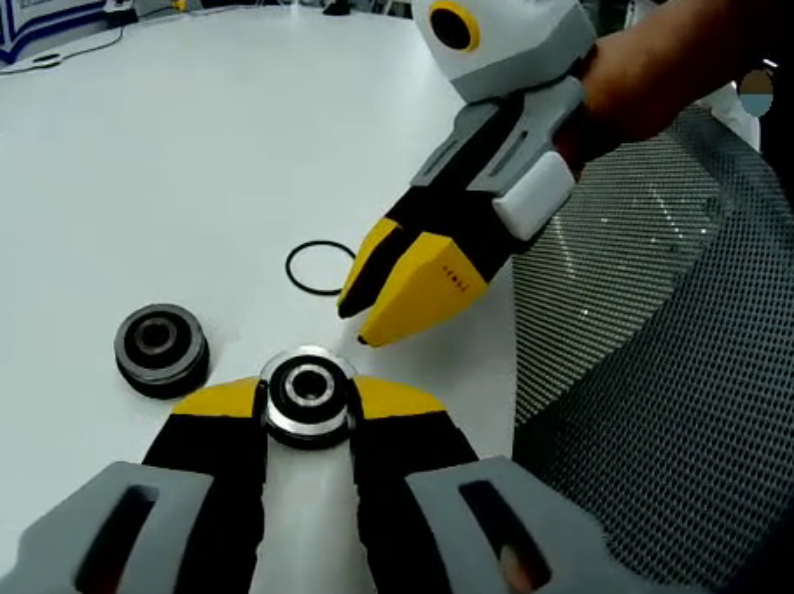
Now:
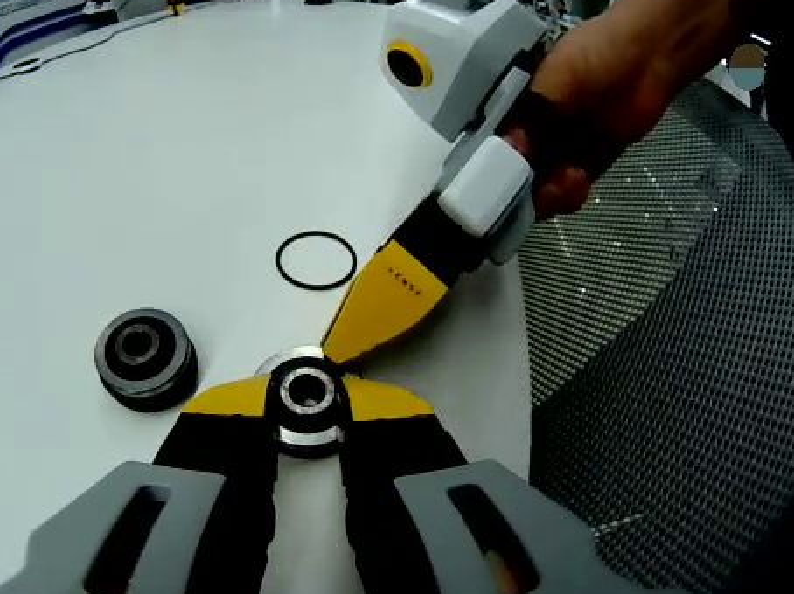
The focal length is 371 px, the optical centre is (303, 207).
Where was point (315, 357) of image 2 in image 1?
[319, 355]
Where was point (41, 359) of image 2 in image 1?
[59, 345]
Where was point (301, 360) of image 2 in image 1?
[306, 358]
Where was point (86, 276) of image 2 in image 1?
[105, 271]
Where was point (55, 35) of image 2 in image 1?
[74, 31]
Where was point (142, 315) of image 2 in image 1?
[160, 309]
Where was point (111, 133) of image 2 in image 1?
[131, 134]
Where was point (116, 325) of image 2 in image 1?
[135, 318]
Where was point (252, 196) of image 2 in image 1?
[266, 204]
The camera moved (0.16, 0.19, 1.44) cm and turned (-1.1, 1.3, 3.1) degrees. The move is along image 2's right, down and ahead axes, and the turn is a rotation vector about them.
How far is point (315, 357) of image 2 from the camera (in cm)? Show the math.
Match in image 1: (319, 355)
Lens distortion: too large to triangulate
Estimated depth ≈ 13.2 cm
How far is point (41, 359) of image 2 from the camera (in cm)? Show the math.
Match in image 1: (59, 345)
Lens distortion: too large to triangulate
Estimated depth ≈ 13.7 cm
